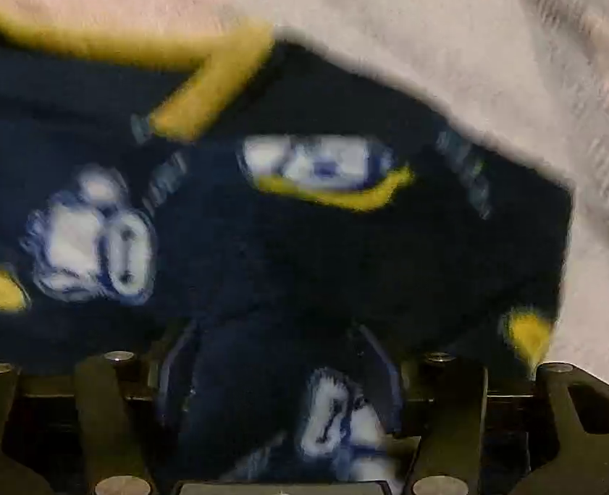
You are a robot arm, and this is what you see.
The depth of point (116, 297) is 16.0 cm.
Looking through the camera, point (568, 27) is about 32.9 cm away.
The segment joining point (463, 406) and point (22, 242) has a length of 15.1 cm.
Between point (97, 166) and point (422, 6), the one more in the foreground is point (97, 166).
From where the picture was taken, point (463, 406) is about 7.7 cm away.
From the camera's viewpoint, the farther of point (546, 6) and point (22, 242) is point (546, 6).
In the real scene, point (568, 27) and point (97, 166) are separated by 33.0 cm, point to point.
